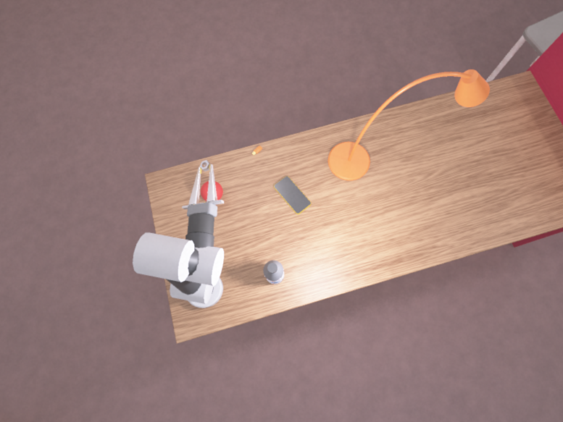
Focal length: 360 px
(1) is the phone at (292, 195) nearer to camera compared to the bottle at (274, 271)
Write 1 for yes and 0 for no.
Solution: 0
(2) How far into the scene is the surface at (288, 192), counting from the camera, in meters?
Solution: ~1.33 m.
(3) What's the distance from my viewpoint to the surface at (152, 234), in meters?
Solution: ~0.82 m.
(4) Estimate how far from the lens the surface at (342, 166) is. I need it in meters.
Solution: ~1.34 m.
